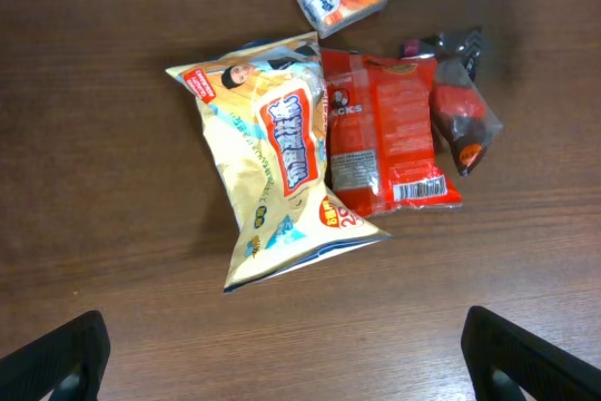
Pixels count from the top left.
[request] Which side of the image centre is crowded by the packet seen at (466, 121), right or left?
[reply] Right.
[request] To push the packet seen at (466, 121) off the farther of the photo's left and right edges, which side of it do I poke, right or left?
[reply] Right.
